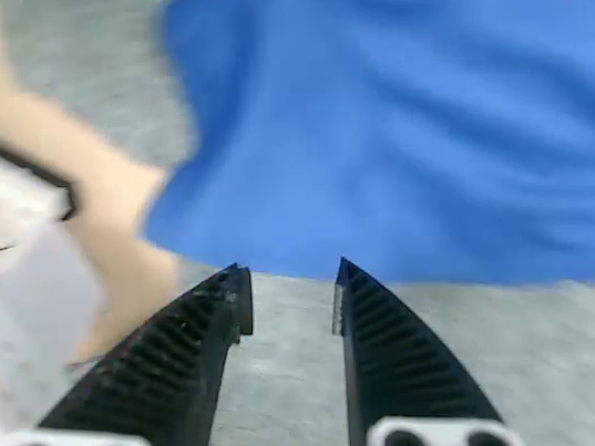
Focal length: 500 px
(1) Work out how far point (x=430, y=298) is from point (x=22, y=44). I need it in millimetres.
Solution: Approximately 196 millimeters
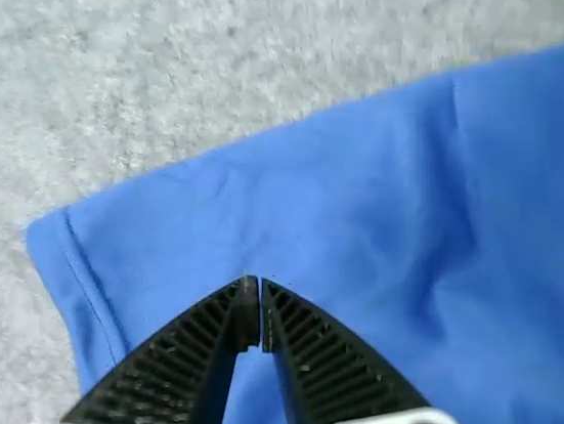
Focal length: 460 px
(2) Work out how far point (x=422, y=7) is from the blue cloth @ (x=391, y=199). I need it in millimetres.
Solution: Approximately 78 millimeters
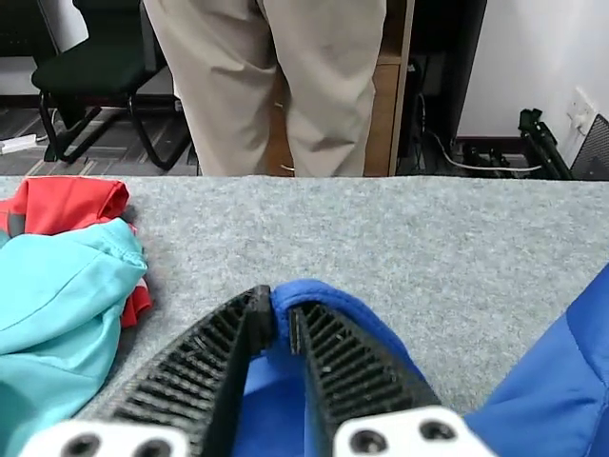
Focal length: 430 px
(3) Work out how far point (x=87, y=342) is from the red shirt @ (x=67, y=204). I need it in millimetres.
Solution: Approximately 130 millimeters
